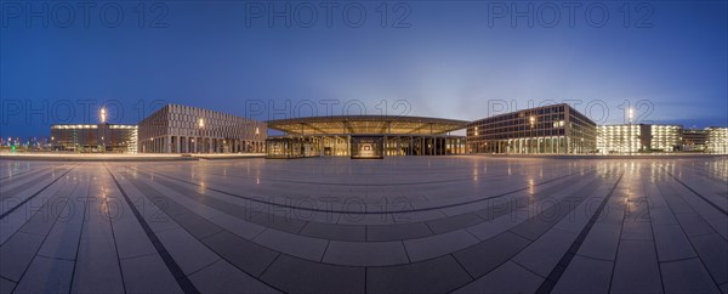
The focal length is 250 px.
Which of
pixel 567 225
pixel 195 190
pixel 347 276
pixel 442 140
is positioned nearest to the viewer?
pixel 347 276

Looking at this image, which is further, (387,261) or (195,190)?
(195,190)

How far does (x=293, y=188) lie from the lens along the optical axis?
8586mm

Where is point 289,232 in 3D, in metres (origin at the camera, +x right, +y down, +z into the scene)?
(-1.29, 1.47, 4.36)

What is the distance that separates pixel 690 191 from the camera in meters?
8.25

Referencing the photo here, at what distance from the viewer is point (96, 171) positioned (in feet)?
49.0

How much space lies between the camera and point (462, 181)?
1030 centimetres

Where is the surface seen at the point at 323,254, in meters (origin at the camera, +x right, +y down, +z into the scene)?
(-0.57, 1.50, 3.53)

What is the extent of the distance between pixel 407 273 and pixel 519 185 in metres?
8.11

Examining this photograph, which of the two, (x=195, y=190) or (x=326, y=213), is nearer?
(x=326, y=213)

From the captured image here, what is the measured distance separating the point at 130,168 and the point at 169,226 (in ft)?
61.3

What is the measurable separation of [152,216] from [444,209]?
6.32 m

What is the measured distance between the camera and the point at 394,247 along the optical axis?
149 inches

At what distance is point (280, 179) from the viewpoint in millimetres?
11125

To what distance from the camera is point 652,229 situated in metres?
4.60

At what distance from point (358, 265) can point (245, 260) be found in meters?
1.49

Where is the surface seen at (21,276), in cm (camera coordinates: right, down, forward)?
(-410, 155, 303)

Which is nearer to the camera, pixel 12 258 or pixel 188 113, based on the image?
pixel 12 258

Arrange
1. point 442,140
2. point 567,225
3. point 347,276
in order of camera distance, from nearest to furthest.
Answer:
point 347,276 → point 567,225 → point 442,140

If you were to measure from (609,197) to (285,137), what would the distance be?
3425 centimetres

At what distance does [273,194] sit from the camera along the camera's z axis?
7531 millimetres

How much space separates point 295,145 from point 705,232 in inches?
1450

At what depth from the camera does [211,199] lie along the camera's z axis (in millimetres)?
6898
